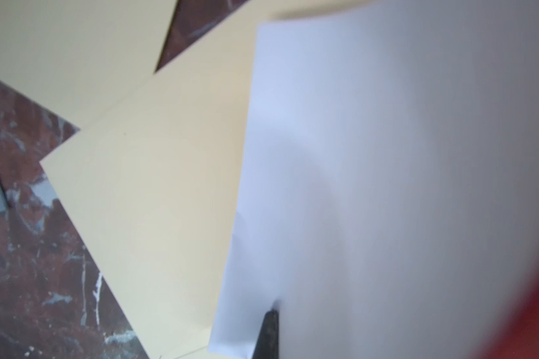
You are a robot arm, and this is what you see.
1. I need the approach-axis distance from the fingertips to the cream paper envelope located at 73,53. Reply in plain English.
The cream paper envelope located at 73,53 lies ahead of the gripper tips, along the gripper axis, by 4.8 cm.
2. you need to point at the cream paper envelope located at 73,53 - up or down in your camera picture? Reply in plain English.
Aiming the end effector at the cream paper envelope located at 73,53 requires, in the camera image, a move up.
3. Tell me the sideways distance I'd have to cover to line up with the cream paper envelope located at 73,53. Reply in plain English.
I need to move sideways to line up with the cream paper envelope located at 73,53, and the move is 9.0 cm to the left.
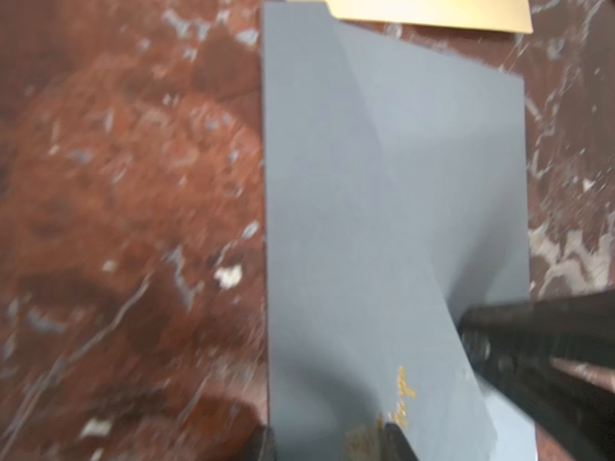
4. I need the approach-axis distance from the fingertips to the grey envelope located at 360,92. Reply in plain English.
The grey envelope located at 360,92 lies ahead of the gripper tips, along the gripper axis, by 6.0 cm.
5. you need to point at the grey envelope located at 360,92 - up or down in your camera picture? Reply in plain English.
Aiming the end effector at the grey envelope located at 360,92 requires, in the camera image, a move up.
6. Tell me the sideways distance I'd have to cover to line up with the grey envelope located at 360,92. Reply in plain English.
I need to move sideways to line up with the grey envelope located at 360,92, and the move is 1.0 cm to the right.
